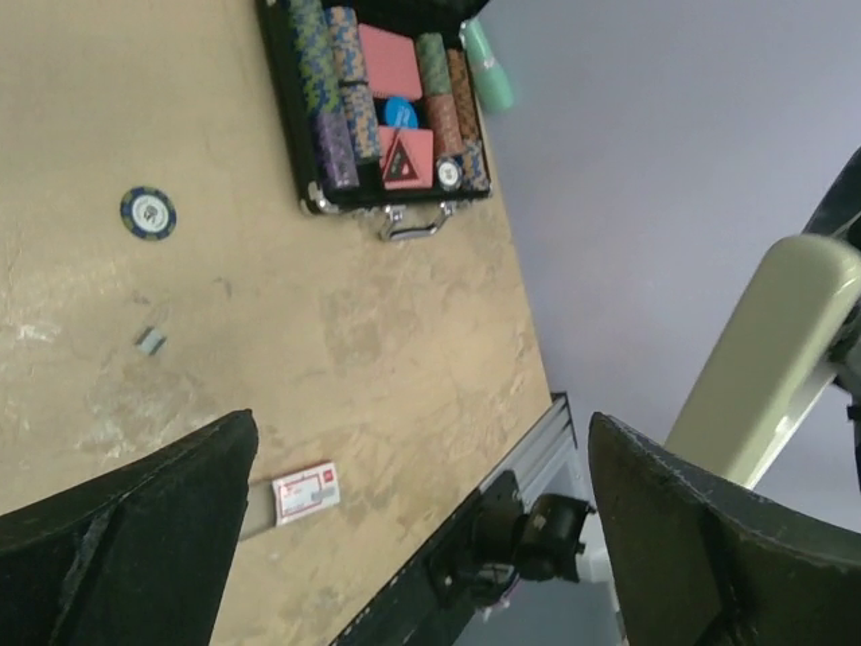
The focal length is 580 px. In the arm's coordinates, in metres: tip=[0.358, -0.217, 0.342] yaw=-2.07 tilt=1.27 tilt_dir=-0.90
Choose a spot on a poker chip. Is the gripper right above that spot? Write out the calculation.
Poker chip: at (148, 214)
Spot straight below the gripper: (4, 442)
Gap right in the image ≈ 0.061 m
Gap up in the image ≈ 0.166 m
Image right, in the arm's axes = (cos(yaw), sin(yaw)) = (cos(-2.07), sin(-2.07)) = (-0.479, -0.878)
Image up, in the arm's axes = (-sin(yaw), cos(yaw)) = (0.878, -0.479)
Move = gap right × image right + gap up × image up = 0.061 × (-0.479, -0.878) + 0.166 × (0.878, -0.479) = (0.117, -0.133) m
New position = tip + move = (0.358, -0.217) + (0.117, -0.133) = (0.475, -0.350) m
Distance to move = √(0.117² + (-0.133)²) = 0.177 m
Lined up (within 0.02 m)? 0.177 ≥ 0.02, so no
